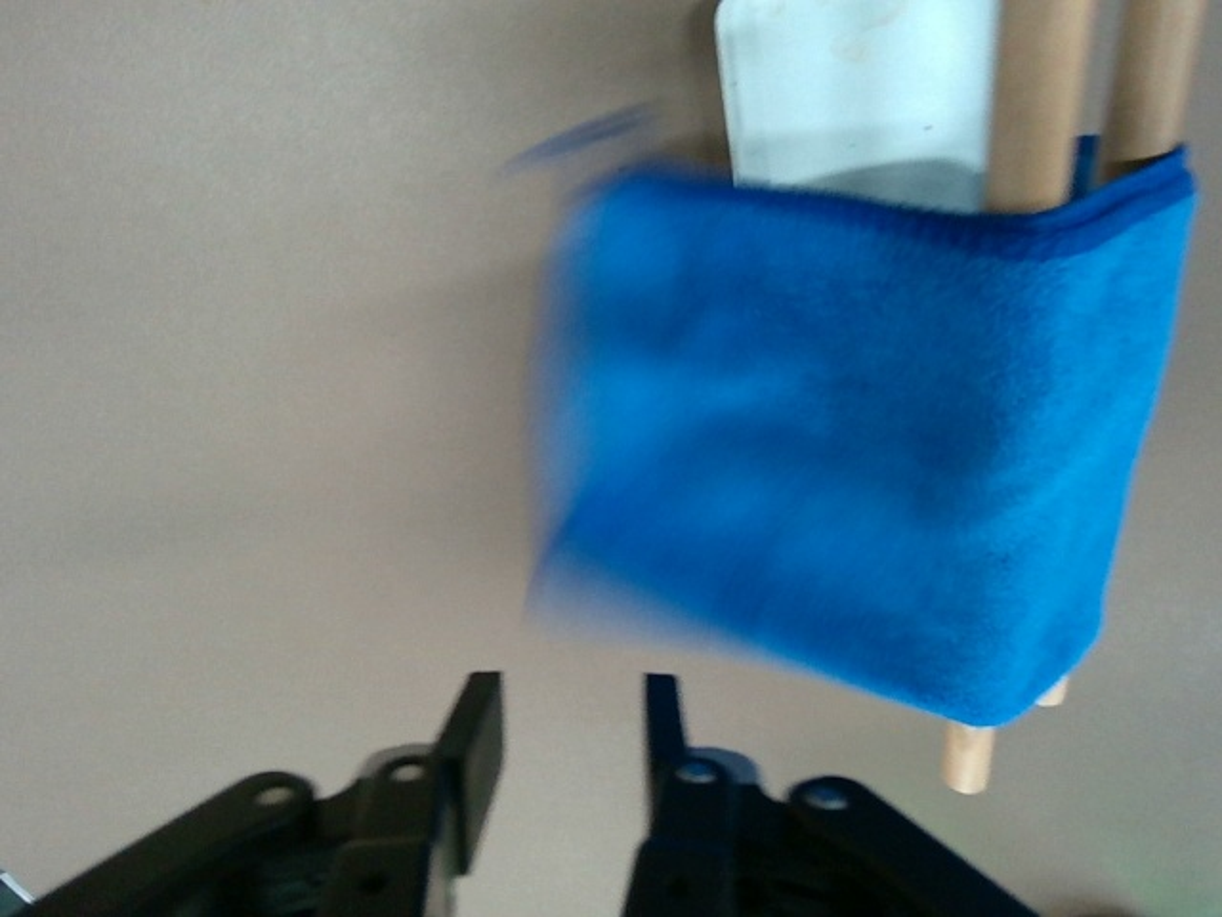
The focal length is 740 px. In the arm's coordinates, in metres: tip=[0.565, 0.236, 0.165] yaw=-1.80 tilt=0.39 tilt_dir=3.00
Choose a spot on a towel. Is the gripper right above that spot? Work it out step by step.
Towel: pixel (842, 425)
Spot straight below the gripper: (575, 466)
Gap right in the picture ≈ 0.077 m
Gap up in the picture ≈ 0.046 m
Picture right, in the arm's axes = (cos(yaw), sin(yaw)) = (cos(-1.80), sin(-1.80)) = (-0.227, -0.974)
Picture up, in the arm's axes = (-sin(yaw), cos(yaw)) = (0.974, -0.227)
Move = gap right · picture right + gap up · picture up = 0.077 · (-0.227, -0.974) + 0.046 · (0.974, -0.227) = (0.027, -0.085) m
Goal = tip + move = (0.565, 0.236) + (0.027, -0.085) = (0.592, 0.151) m
Distance to move = √(0.027² + (-0.085)²) = 0.089 m
Lined up (within 0.02 m)? 0.089 ≥ 0.02, so no
